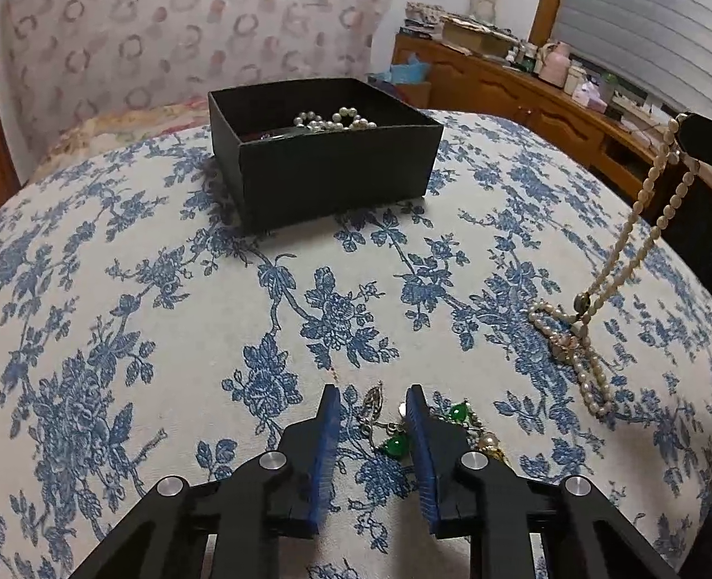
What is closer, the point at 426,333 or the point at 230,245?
the point at 426,333

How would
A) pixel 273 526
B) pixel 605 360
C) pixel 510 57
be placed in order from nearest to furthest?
pixel 273 526
pixel 605 360
pixel 510 57

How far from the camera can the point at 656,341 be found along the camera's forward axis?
0.171 meters

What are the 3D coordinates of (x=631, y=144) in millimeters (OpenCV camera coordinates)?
(975, -547, 854)

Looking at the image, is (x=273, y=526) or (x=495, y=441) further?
(x=495, y=441)

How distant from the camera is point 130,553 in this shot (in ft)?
0.139

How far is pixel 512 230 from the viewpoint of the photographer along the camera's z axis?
0.746ft

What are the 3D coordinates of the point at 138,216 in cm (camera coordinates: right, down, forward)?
(-14.8, -5.1, 19.6)

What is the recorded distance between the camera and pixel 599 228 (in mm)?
258

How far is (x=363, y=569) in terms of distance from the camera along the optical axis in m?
0.086

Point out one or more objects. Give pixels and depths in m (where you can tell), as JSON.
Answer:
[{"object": "pearl necklace", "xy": [639, 207]}, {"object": "blue-flowered bedspread", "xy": [96, 322], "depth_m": 0.138}, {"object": "black box", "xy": [328, 175], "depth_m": 0.184}]

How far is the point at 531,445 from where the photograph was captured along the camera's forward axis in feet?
0.399

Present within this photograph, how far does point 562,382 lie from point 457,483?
110 millimetres

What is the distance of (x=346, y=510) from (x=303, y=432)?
41 millimetres

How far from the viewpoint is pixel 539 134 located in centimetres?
120.9

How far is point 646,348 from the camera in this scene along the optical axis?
166mm

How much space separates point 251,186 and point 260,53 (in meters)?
1.996

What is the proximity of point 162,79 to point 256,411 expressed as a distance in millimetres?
2069
